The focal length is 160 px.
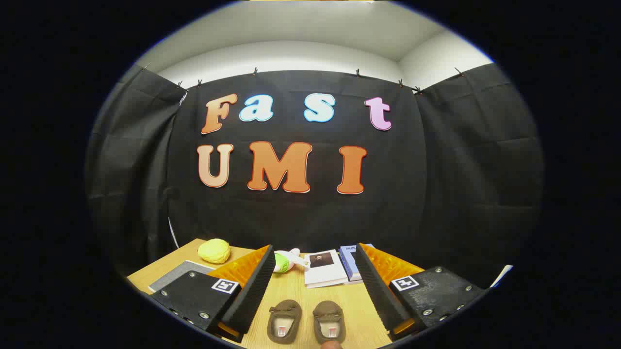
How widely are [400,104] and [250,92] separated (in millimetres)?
1084

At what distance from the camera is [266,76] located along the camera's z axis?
0.885 meters

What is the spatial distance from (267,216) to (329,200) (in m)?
0.373

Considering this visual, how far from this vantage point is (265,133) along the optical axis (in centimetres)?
87.6

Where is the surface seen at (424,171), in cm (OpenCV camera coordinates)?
(74.4, -7.4, 89.2)

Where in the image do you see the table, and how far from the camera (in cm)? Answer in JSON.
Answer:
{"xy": [291, 291], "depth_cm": 45.5}

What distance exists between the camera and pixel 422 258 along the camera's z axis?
30.81 inches

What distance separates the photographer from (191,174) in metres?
0.866

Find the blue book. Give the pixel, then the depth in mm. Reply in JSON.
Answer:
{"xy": [351, 261], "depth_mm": 537}

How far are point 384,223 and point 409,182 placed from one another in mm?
334

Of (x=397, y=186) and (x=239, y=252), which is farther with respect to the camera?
(x=397, y=186)

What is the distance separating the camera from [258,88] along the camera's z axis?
88.1cm

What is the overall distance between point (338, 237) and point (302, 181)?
44.1 centimetres

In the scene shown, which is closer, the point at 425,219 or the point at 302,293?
the point at 302,293

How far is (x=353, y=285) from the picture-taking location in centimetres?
48.3

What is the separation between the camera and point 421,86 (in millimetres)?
928

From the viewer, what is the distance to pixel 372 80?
909 mm

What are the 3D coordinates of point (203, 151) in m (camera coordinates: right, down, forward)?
(-0.758, -0.225, 0.869)
